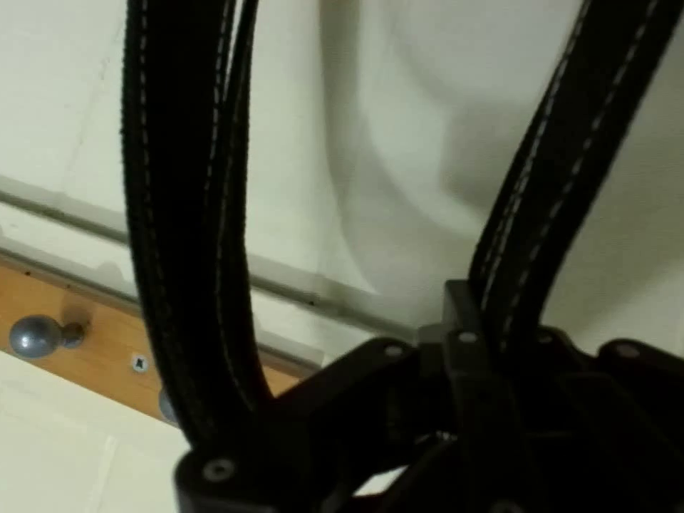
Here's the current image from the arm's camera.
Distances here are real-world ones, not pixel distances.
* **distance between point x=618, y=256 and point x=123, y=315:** 23.2 cm
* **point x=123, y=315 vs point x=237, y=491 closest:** point x=237, y=491
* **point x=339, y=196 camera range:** 26.4 cm
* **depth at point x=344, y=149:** 26.4 cm
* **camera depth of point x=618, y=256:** 22.8 cm
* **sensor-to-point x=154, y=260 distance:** 13.7 cm
